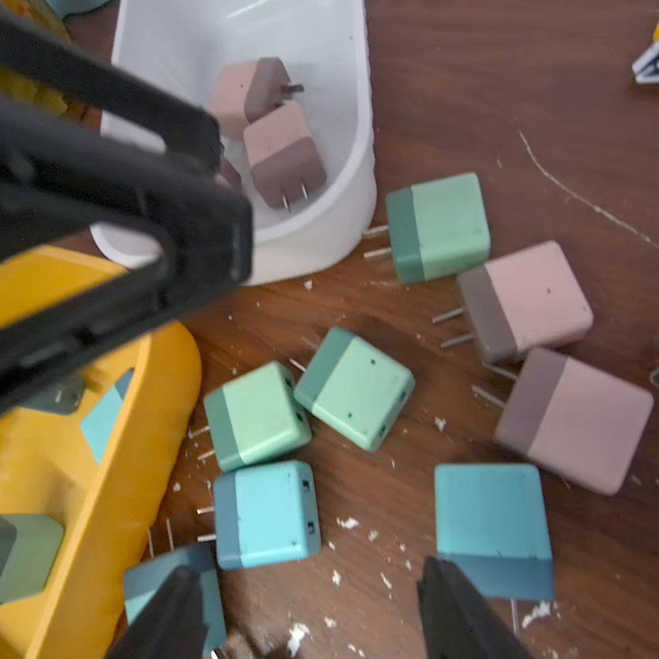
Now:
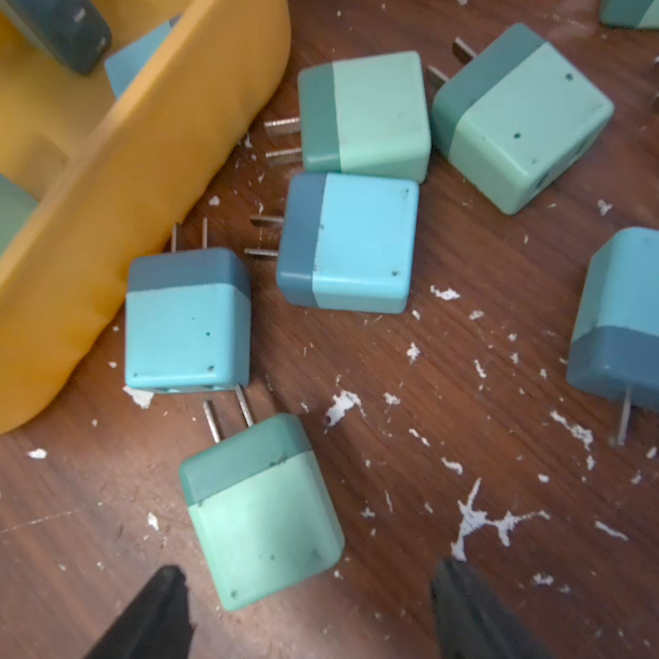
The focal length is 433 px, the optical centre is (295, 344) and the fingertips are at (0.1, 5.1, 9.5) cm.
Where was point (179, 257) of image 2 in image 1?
[153, 563]
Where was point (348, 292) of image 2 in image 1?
[268, 561]
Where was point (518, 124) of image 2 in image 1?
[349, 407]
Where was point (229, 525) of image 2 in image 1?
out of view
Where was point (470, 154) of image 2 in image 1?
[329, 425]
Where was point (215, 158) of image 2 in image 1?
[164, 471]
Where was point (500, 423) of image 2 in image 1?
[411, 625]
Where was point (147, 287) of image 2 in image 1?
[136, 594]
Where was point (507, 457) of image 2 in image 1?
[422, 653]
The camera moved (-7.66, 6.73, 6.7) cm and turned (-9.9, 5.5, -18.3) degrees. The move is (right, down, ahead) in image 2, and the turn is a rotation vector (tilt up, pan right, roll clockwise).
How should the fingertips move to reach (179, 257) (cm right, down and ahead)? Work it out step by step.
In image 1: (153, 563)
Lens distortion: small, but non-square pixels can throw off triangulation
Depth ≈ 16.3 cm
Right of the camera ≈ -4.4 cm
Down from the camera ≈ -3.1 cm
Offset = (right, down, depth) − fingertips = (-4.4, -3.1, 16.3) − (0.1, 5.1, 9.5) = (-4.5, -8.2, 6.8) cm
Would the fingertips close on that exact spot? no
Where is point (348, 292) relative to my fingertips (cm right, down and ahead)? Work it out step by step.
In image 1: (268, 561)
Lens distortion: small
With the camera's turn undone = (268, 561) rotated by (9.9, -5.5, 18.3) degrees = (177, 454)
Shift in x = 177 − 348 = -171 px
Pixels from centre = 177 − 295 = -118 px
Depth = (focal length × move right − pixels from centre × move ahead) ÷ shift = (433 × (-7.66) − (-118) × 6.7) ÷ (-171) = (-3316.78 − (-790.6)) ÷ (-171) = -2526.18 ÷ (-171) = 14.8 cm
Right of the camera ≈ 1.8 cm
Down from the camera ≈ -1.6 cm
Offset = (right, down, depth) − fingertips = (1.8, -1.6, 14.8) − (0.1, 5.1, 9.5) = (1.7, -6.7, 5.3) cm
Would the fingertips close on that exact spot? no
